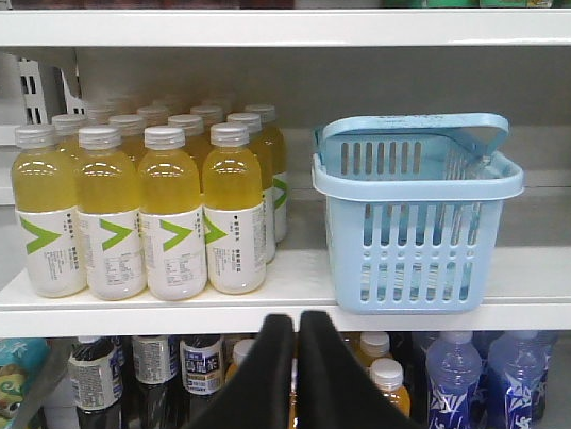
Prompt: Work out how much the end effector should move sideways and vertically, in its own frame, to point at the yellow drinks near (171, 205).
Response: left by 4.7 in and down by 4.5 in

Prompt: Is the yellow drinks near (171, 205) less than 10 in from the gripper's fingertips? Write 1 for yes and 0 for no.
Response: 0

